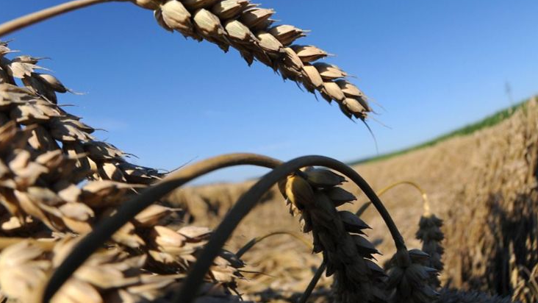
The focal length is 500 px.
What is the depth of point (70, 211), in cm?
14.3
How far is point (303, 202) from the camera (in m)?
0.21
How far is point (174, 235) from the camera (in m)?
0.16
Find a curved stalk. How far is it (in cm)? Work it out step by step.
Pixel: (268, 235)
Edges: (234, 253), (305, 239)
Size in the image = √((305 − 234)² + (253 − 239)²) = 72 px
Actual size ≈ 5.1 cm
Depth = focal length × actual size ÷ size in the image = 500 × 5.1 ÷ 72 = 35.4 cm
